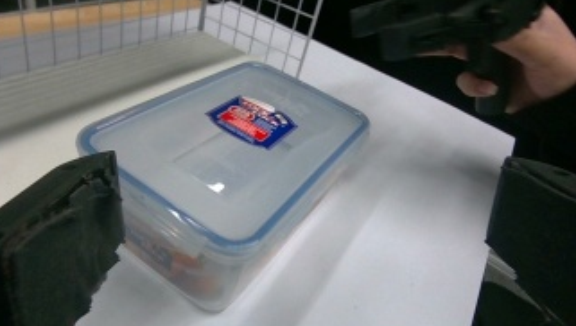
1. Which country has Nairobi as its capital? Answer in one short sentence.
Nairobi is the capital of Kenya.
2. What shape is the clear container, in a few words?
Rectangular with rounded corners
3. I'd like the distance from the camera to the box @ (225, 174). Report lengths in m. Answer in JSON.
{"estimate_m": 0.218}
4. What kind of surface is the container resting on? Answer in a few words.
A flat white surface
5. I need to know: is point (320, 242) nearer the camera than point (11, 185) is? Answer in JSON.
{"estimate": false}
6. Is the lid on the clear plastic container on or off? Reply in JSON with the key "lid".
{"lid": "on"}
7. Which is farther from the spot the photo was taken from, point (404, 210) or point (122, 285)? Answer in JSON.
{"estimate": "point (404, 210)"}
